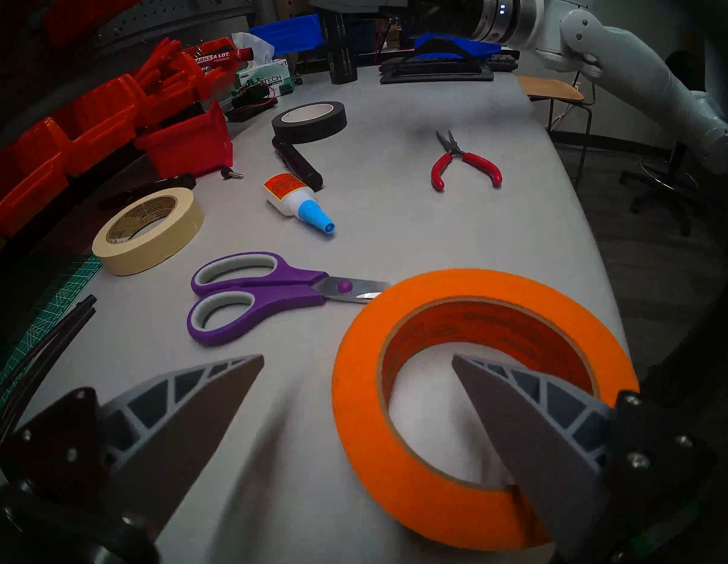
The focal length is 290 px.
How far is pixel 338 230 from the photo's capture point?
0.793 ft

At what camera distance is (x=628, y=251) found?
129.1cm

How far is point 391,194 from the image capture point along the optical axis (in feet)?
0.88

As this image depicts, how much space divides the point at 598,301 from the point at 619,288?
55.34 inches

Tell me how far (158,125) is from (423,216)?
0.36m

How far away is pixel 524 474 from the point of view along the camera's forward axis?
0.07 m

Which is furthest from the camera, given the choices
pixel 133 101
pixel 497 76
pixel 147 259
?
pixel 497 76

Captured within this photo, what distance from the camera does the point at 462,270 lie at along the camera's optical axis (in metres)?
0.14

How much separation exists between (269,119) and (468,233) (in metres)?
0.47

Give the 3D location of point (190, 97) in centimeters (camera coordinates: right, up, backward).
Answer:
(-23.8, 25.4, -35.0)

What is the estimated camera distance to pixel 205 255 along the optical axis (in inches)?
9.65

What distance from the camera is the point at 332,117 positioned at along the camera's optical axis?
389 millimetres

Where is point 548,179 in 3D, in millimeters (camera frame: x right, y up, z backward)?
(173, 95, -256)

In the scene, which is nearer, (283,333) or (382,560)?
(382,560)

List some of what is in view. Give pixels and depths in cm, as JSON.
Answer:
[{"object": "orange roll", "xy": [360, 402], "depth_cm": 10.3}]

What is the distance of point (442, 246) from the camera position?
212 millimetres

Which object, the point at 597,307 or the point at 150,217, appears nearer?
the point at 597,307

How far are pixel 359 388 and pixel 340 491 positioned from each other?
0.05 meters
